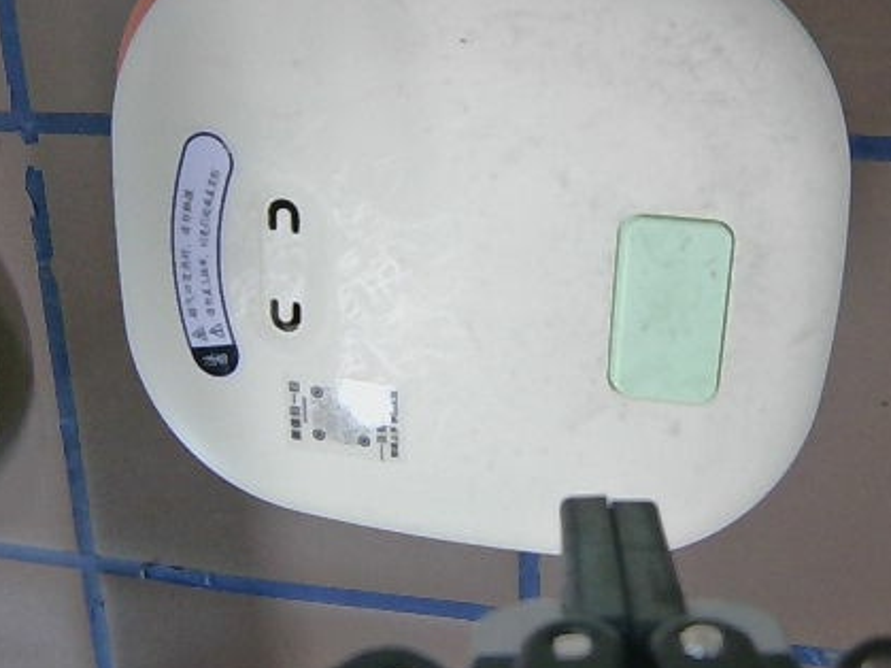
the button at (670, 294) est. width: 1 inch
